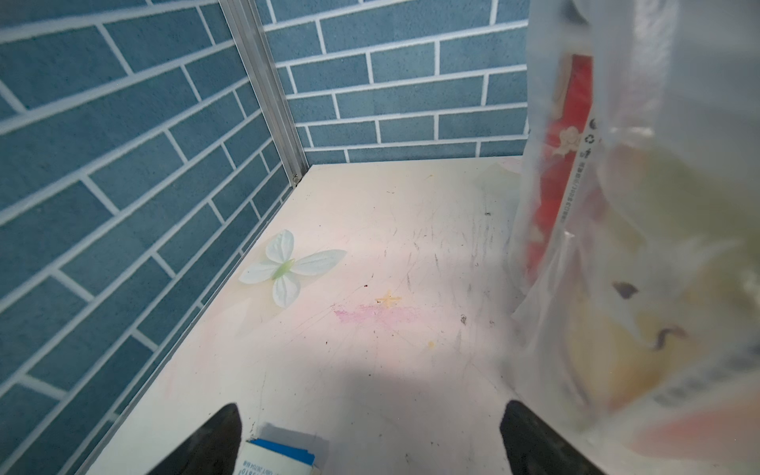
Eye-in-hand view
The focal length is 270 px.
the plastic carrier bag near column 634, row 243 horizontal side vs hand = right
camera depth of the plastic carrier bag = 0.08 metres
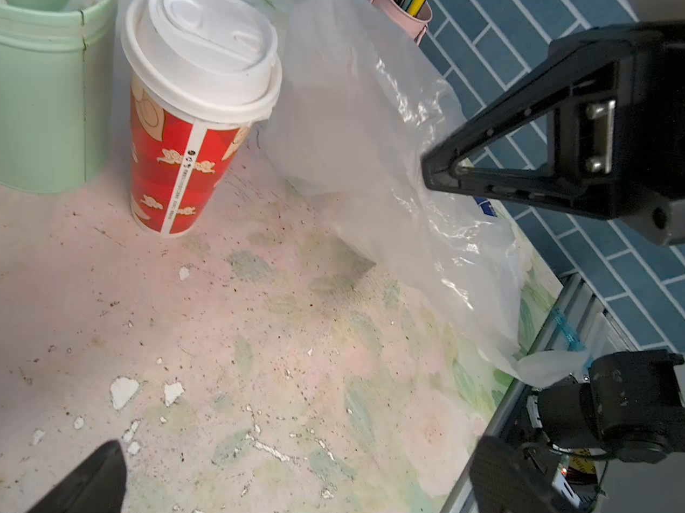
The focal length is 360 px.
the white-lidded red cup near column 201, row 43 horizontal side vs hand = left
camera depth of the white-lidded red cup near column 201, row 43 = 0.19 metres
